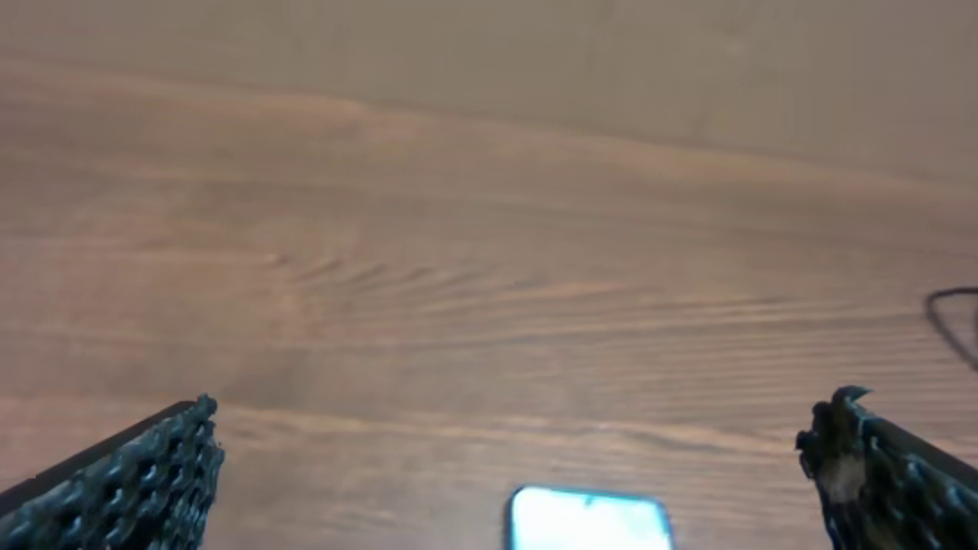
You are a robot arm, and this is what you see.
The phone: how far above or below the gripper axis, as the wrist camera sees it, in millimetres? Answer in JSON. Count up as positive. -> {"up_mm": -171}
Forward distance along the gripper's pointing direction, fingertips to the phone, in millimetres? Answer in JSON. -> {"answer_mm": 115}
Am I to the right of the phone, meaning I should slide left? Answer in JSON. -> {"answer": false}
